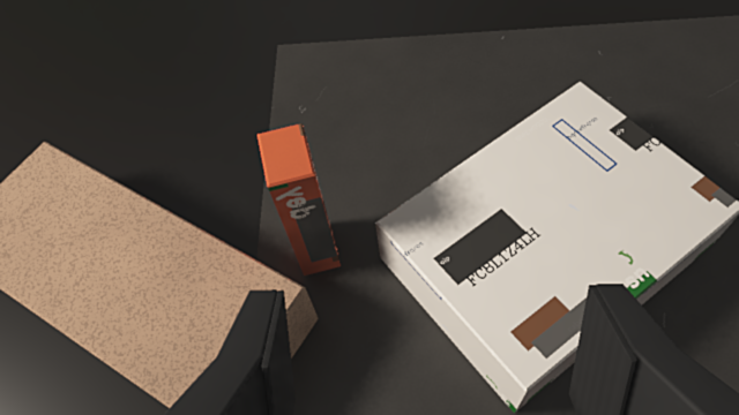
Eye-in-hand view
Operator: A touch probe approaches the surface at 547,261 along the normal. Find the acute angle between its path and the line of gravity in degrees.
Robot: 0
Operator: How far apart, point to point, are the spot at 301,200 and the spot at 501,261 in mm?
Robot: 78
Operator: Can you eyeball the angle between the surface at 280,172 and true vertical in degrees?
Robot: 90
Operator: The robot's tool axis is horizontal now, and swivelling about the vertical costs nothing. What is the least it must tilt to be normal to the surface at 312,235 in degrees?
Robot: 0
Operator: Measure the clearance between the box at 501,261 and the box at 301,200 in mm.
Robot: 18
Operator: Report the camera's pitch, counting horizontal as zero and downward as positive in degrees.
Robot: 59
